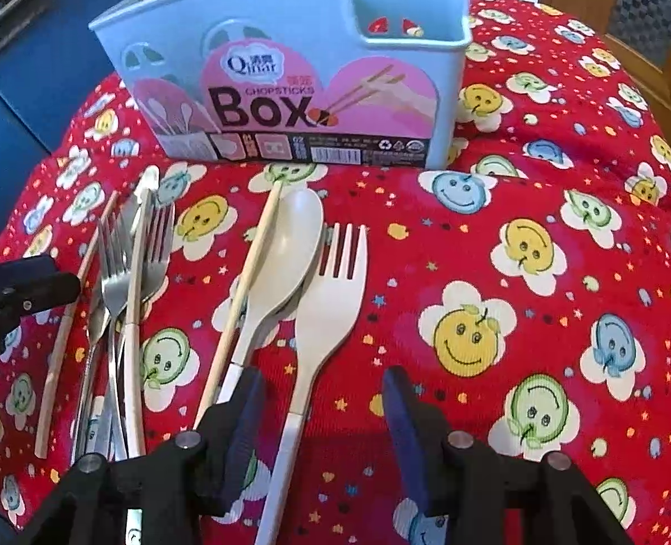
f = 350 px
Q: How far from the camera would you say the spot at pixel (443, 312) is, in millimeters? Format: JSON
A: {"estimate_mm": 131}
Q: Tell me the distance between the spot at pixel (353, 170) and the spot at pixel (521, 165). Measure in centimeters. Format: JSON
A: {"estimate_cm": 10.4}
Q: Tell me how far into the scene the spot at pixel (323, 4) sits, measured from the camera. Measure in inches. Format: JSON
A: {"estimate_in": 3.9}
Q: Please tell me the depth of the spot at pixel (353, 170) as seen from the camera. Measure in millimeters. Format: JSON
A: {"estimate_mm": 173}
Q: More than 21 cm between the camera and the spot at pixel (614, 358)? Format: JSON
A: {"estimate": false}
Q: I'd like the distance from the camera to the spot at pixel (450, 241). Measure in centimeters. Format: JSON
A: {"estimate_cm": 14.5}
